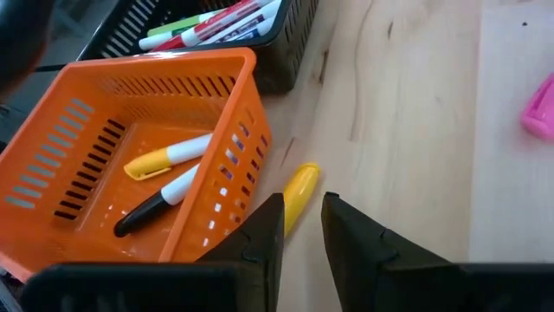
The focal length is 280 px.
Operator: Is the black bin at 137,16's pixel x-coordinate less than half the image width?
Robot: Yes.
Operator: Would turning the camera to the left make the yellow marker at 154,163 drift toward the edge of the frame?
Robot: No.
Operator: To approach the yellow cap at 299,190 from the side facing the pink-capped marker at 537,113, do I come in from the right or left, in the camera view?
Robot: Right.
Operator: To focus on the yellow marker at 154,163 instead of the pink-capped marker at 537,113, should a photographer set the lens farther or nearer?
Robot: Farther.
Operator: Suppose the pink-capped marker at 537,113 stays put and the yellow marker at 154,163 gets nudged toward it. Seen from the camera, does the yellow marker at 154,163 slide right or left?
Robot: Right.
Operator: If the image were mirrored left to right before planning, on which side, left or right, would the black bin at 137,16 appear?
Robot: Right.
